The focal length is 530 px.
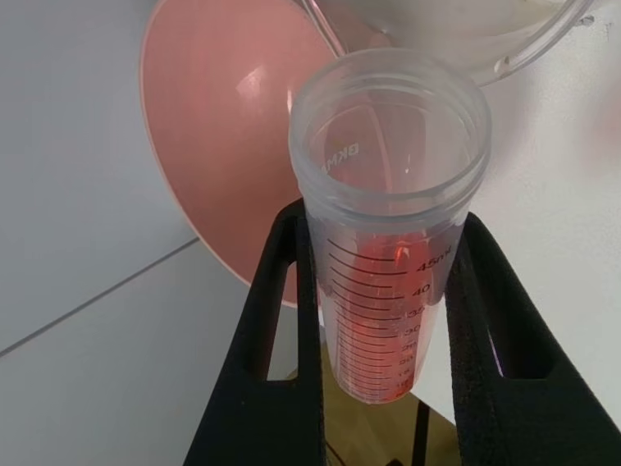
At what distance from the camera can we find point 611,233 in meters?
0.21

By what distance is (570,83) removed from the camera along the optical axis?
0.20 metres

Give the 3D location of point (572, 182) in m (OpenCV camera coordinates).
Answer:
(0.110, -0.021, 0.217)

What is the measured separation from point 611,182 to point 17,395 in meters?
0.40

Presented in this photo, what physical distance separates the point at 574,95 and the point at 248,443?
18.9 cm

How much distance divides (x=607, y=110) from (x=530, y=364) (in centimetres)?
15.3

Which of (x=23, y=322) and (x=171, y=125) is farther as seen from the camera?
(x=23, y=322)

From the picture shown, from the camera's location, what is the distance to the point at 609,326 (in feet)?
0.77

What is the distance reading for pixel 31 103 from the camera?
28.9 cm

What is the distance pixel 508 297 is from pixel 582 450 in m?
0.03

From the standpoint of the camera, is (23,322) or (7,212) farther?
(23,322)

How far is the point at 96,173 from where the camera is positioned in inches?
13.55

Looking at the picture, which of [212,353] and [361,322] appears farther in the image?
[212,353]

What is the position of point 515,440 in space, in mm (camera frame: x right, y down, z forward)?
(27, 27, 67)

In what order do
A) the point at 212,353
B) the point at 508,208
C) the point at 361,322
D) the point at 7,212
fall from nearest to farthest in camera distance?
the point at 361,322 → the point at 508,208 → the point at 7,212 → the point at 212,353

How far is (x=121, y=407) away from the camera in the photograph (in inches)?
19.56

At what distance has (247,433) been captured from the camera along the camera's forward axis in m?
0.07

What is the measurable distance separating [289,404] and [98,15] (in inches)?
11.11

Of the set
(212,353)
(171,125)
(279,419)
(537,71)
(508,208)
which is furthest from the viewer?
(212,353)

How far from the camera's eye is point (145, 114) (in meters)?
0.27

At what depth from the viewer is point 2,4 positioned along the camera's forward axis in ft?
0.83

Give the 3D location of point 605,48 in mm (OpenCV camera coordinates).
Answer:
(107, -67, 186)

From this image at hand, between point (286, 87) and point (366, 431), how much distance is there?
1858mm
